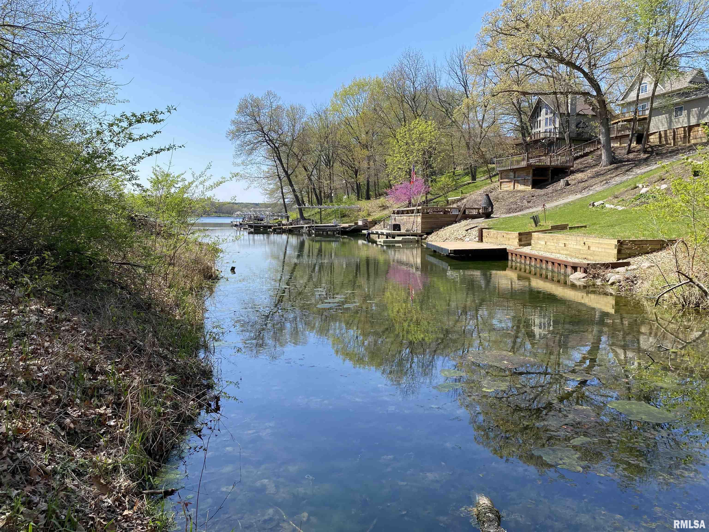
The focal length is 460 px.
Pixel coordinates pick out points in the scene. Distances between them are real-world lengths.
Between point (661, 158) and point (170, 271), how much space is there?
31.1 m

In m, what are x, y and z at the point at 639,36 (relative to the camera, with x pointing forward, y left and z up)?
(29.00, -17.95, 14.46)

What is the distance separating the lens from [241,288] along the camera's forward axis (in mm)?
16531

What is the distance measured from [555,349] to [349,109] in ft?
180

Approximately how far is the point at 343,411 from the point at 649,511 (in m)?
3.60

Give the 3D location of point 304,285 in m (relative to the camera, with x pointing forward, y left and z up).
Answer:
(17.14, 1.86, -0.74)

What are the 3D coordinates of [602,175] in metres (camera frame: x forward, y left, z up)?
(30.34, -16.35, 5.96)

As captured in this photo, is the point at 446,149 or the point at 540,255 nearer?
the point at 540,255

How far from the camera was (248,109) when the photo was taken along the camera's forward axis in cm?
5266

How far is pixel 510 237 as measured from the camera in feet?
75.5

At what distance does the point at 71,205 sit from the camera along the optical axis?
6371 mm

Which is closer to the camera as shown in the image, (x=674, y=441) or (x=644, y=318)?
(x=674, y=441)

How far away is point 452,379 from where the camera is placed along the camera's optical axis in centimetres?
730

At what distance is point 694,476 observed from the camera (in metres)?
4.57

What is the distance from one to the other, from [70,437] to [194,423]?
193 centimetres

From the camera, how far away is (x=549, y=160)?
3403 cm

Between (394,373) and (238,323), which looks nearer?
(394,373)

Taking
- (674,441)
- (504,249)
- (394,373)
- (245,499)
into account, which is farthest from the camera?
(504,249)

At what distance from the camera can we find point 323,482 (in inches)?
183

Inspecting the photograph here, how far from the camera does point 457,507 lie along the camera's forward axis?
421cm

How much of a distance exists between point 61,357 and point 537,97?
177 feet

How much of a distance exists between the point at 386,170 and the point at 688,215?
4216 centimetres

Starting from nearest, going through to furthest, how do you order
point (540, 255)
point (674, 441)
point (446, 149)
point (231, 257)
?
point (674, 441)
point (540, 255)
point (231, 257)
point (446, 149)
